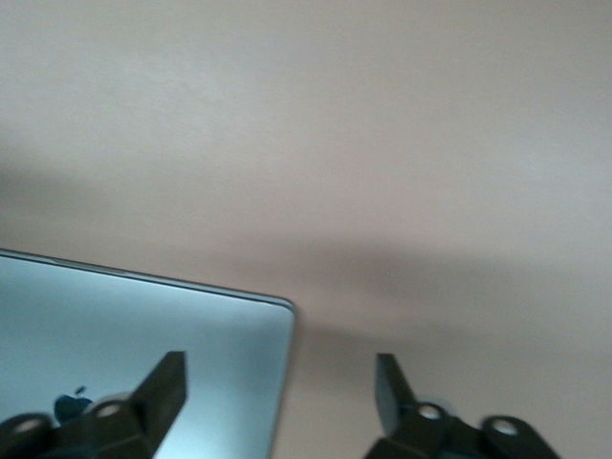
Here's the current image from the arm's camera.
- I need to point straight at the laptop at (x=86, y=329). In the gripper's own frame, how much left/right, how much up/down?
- Left by 15.1 cm / down by 2.5 cm.
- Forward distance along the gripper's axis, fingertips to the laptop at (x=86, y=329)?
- 10.5 cm.
